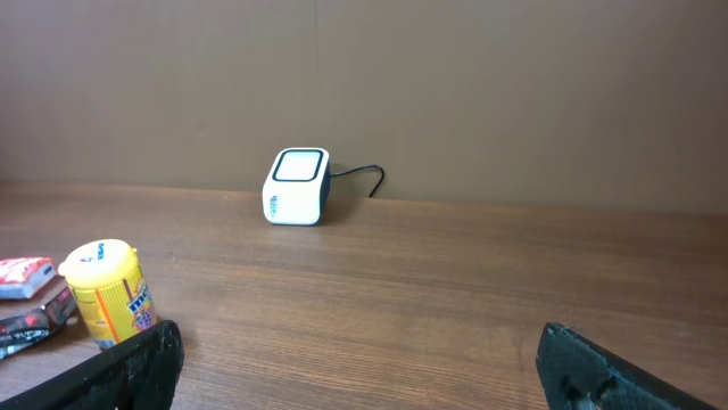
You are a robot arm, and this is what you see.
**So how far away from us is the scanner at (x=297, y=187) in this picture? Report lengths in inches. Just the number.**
21.7

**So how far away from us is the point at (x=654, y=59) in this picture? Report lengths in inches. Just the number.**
19.8

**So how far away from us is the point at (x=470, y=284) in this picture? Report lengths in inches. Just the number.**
16.7

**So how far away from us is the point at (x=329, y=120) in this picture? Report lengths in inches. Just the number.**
24.9

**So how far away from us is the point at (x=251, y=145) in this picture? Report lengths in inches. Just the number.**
26.9

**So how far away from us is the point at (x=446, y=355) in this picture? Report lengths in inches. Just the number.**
13.0

